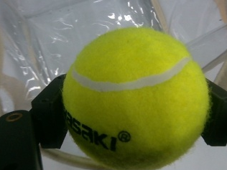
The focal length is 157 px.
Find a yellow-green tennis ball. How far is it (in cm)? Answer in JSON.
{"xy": [134, 98], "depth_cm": 5.8}
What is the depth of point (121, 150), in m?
0.06
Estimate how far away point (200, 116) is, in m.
0.07
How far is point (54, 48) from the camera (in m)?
0.29
